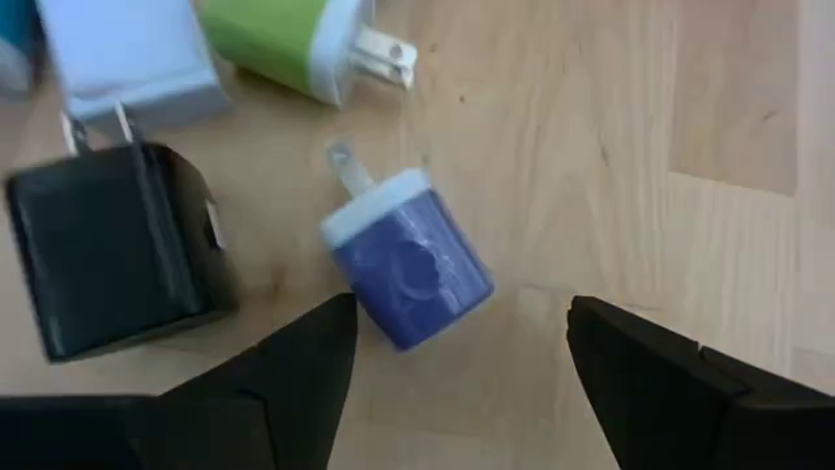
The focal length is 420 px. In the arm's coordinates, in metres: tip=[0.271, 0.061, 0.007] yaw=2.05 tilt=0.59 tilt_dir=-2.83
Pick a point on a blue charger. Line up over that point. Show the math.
Blue charger: at (407, 273)
Where the gripper would land: (460, 309)
Offset right in the picture ≈ -0.016 m
Offset up in the picture ≈ 0.007 m
Picture right, in the arm's axes = (cos(yaw), sin(yaw)) = (cos(2.05), sin(2.05)) = (-0.461, 0.887)
Picture up, in the arm's axes = (-sin(yaw), cos(yaw)) = (-0.887, -0.461)
Move = offset right × picture right + offset up × picture up = -0.016 × (-0.461, 0.887) + 0.007 × (-0.887, -0.461) = (0.001, -0.017) m
Goal = tip + move = (0.271, 0.061) + (0.001, -0.017) = (0.272, 0.044) m
Length of the move = √(0.001² + (-0.017)²) = 0.017 m
Lined up before moving (within 0.02 m)? 0.017 < 0.02, so yes
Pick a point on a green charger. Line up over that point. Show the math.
Green charger: at (294, 43)
Where the gripper would land: (460, 309)
Offset right in the picture ≈ -0.044 m
Offset up in the picture ≈ 0.061 m
Picture right, in the arm's axes = (cos(yaw), sin(yaw)) = (cos(2.05), sin(2.05)) = (-0.461, 0.887)
Picture up, in the arm's axes = (-sin(yaw), cos(yaw)) = (-0.887, -0.461)
Move = offset right × picture right + offset up × picture up = -0.044 × (-0.461, 0.887) + 0.061 × (-0.887, -0.461) = (-0.034, -0.067) m
Goal = tip + move = (0.271, 0.061) + (-0.034, -0.067) = (0.237, -0.006) m
Length of the move = √((-0.034)² + (-0.067)²) = 0.075 m
Lined up before moving (within 0.02 m)? 0.075 ≥ 0.02, so no
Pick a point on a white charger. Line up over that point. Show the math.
White charger: at (124, 54)
Where the gripper would land: (460, 309)
Offset right in the picture ≈ -0.085 m
Offset up in the picture ≈ 0.060 m
Picture right, in the arm's axes = (cos(yaw), sin(yaw)) = (cos(2.05), sin(2.05)) = (-0.461, 0.887)
Picture up, in the arm's axes = (-sin(yaw), cos(yaw)) = (-0.887, -0.461)
Move = offset right × picture right + offset up × picture up = -0.085 × (-0.461, 0.887) + 0.060 × (-0.887, -0.461) = (-0.014, -0.103) m
Goal = tip + move = (0.271, 0.061) + (-0.014, -0.103) = (0.257, -0.042) m
Length of the move = √((-0.014)² + (-0.103)²) = 0.104 m
Lined up before moving (within 0.02 m)? 0.104 ≥ 0.02, so no
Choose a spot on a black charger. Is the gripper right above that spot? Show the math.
Black charger: at (115, 248)
Where the gripper would land: (460, 309)
Offset right in the picture ≈ -0.074 m
Offset up in the picture ≈ 0.010 m
Picture right, in the arm's axes = (cos(yaw), sin(yaw)) = (cos(2.05), sin(2.05)) = (-0.461, 0.887)
Picture up, in the arm's axes = (-sin(yaw), cos(yaw)) = (-0.887, -0.461)
Move = offset right × picture right + offset up × picture up = -0.074 × (-0.461, 0.887) + 0.010 × (-0.887, -0.461) = (0.025, -0.070) m
Goal = tip + move = (0.271, 0.061) + (0.025, -0.070) = (0.296, -0.009) m
Length of the move = √(0.025² + (-0.070)²) = 0.074 m
Lined up (within 0.02 m)? 0.074 ≥ 0.02, so no
